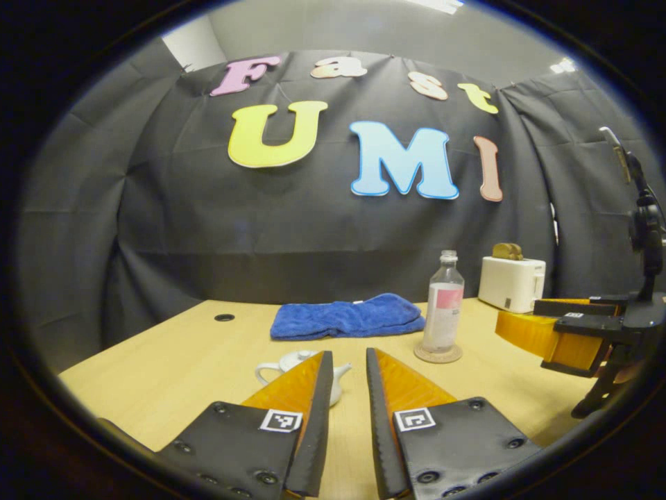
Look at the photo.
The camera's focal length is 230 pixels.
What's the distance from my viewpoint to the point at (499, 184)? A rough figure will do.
27 inches.
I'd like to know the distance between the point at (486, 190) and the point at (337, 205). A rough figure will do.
23 inches.
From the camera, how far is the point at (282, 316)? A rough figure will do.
20 inches.
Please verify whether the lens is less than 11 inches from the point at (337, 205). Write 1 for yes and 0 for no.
0
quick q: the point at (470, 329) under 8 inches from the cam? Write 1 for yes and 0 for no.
0
